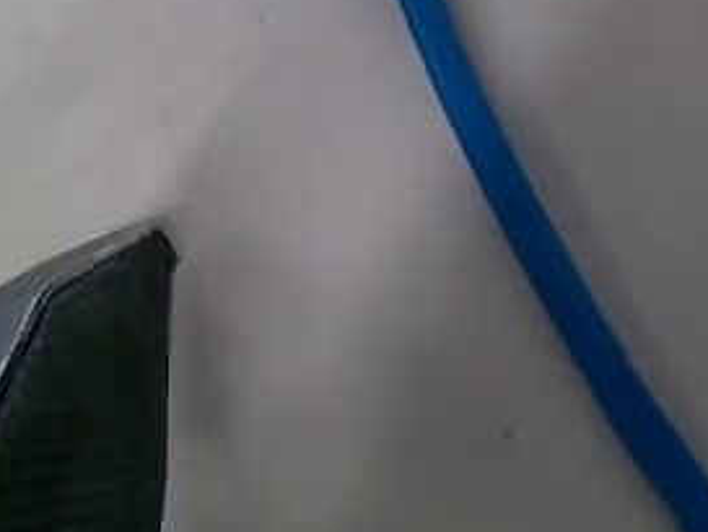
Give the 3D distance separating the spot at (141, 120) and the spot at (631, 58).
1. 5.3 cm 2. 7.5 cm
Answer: 1
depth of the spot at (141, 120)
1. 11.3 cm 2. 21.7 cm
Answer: 1
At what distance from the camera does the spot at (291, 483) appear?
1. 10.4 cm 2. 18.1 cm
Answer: 1
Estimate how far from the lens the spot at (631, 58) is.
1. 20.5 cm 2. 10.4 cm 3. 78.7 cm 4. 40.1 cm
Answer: 2
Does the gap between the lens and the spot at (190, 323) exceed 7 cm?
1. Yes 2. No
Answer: 1
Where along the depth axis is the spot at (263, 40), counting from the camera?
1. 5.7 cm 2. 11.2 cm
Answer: 2
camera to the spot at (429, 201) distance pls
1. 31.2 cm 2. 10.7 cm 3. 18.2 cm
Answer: 2
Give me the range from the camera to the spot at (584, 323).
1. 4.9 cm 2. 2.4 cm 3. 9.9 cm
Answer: 3
